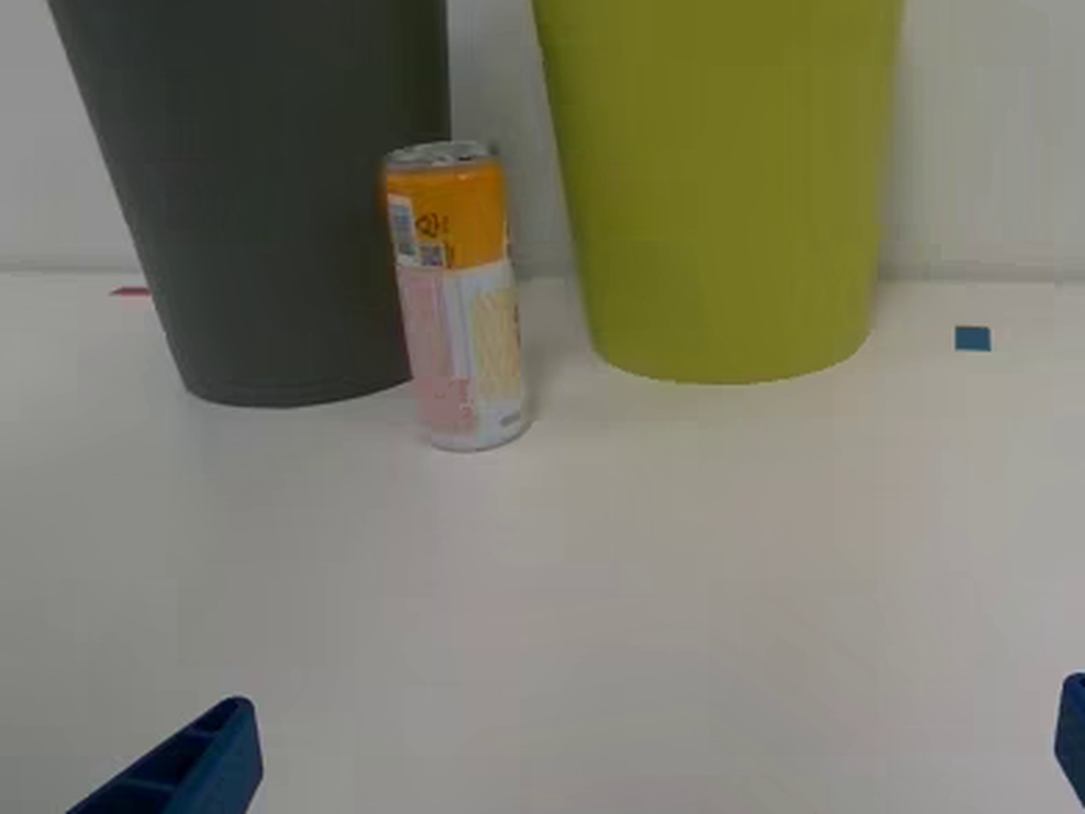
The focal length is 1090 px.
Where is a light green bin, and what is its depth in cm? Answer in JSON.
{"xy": [721, 139], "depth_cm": 50.4}
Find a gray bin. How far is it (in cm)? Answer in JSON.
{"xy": [256, 159], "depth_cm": 50.2}
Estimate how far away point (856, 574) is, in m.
0.396
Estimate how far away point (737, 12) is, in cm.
47.3
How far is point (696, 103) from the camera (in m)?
0.496
